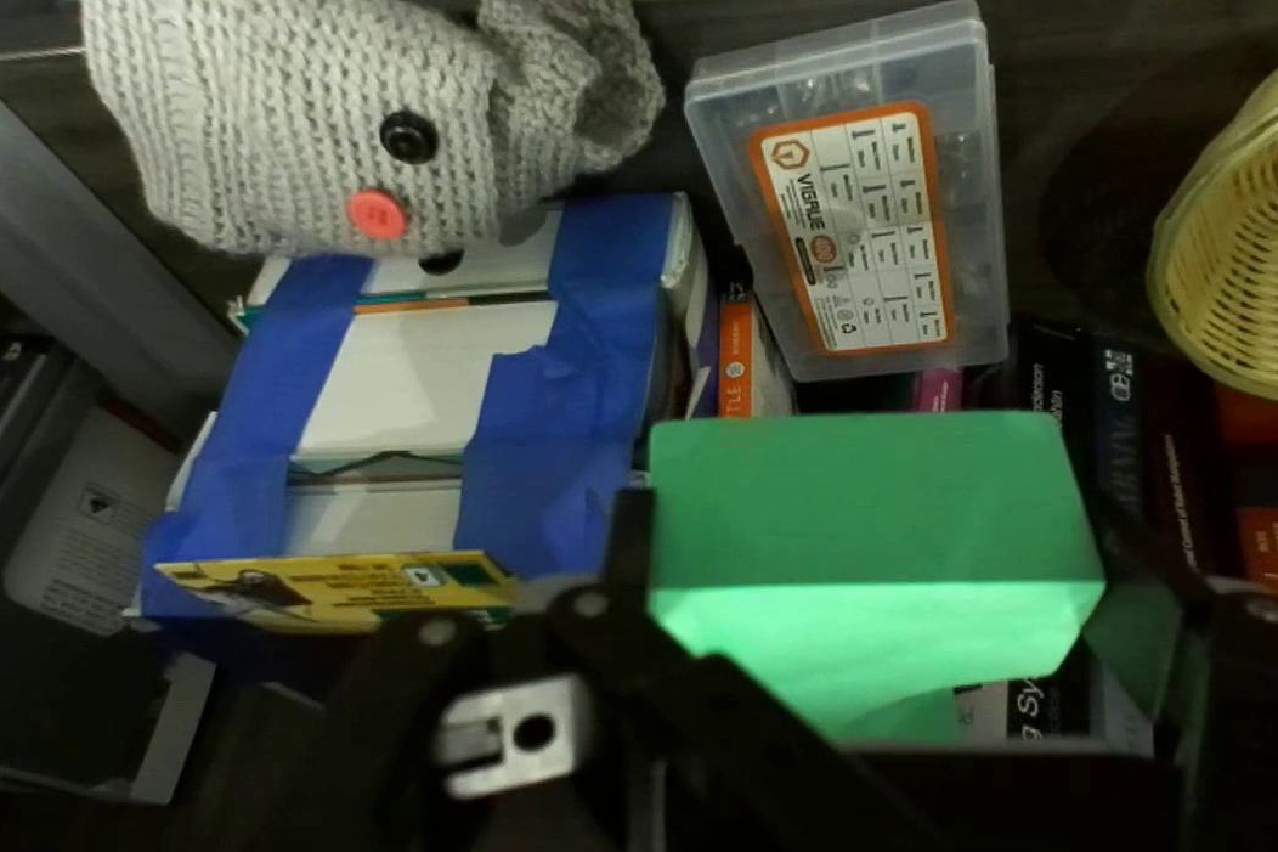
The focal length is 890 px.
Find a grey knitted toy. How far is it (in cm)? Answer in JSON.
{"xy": [352, 125], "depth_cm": 28.1}
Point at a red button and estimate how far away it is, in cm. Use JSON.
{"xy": [374, 210], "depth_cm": 29.8}
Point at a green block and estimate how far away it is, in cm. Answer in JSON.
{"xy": [876, 560], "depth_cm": 14.0}
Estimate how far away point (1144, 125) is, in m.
0.318
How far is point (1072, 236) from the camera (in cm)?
36.6
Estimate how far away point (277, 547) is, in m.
0.331
